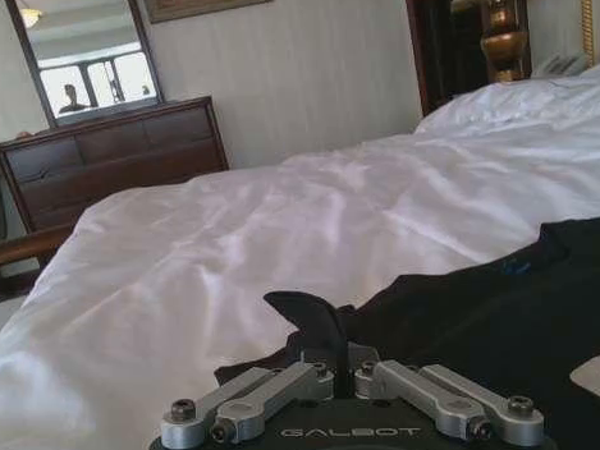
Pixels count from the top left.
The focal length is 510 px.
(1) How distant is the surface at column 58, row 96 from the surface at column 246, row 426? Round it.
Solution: Best guess: 3.3 metres.
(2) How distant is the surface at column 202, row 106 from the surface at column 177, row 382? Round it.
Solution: Best guess: 2.6 metres.
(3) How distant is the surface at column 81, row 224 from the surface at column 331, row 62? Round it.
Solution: Best guess: 2.7 metres.
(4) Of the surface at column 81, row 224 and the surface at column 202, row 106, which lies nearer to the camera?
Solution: I'd say the surface at column 81, row 224.
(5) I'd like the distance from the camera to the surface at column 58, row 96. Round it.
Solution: 3.0 metres.
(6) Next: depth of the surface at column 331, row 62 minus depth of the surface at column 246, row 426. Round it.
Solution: It's 3.4 metres farther away.
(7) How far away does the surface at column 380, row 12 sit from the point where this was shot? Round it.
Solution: Around 3.5 metres.
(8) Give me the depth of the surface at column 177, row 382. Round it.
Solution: Close to 0.4 metres.
